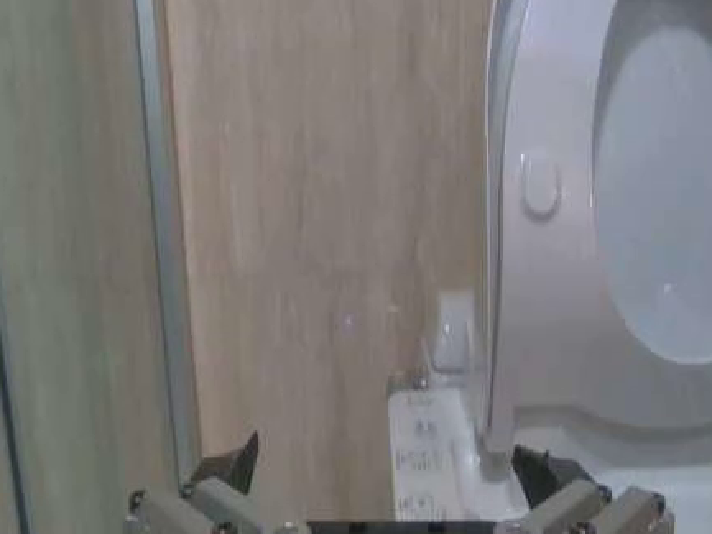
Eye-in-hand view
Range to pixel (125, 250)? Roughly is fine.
643mm.

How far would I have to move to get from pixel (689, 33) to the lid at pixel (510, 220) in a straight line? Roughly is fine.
272mm.

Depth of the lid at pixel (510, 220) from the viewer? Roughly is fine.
430mm.

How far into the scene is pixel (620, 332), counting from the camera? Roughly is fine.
431mm.

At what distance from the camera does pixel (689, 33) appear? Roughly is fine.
527mm.

